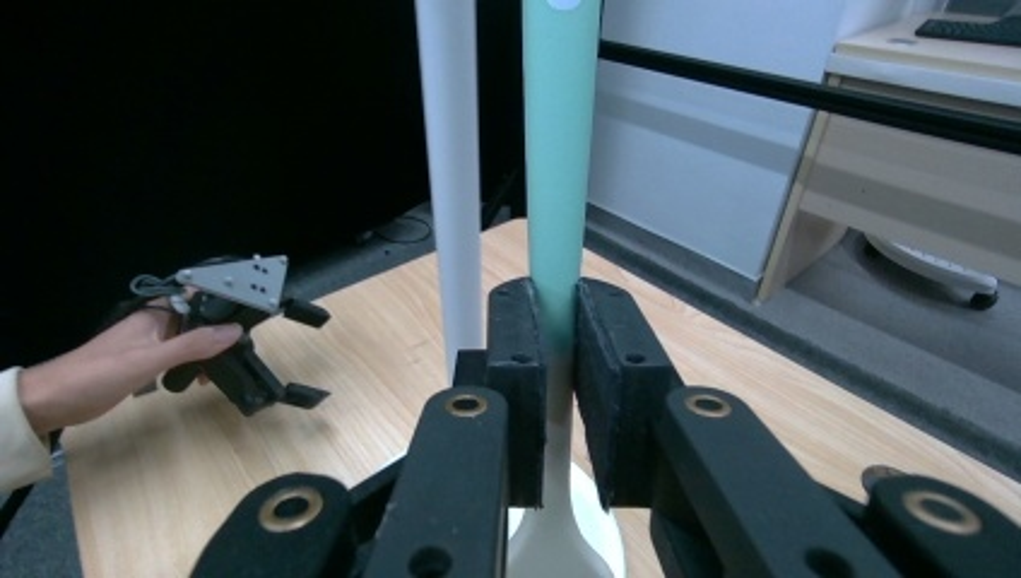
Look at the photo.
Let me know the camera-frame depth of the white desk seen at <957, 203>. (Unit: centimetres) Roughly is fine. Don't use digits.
One hundred sixteen centimetres.
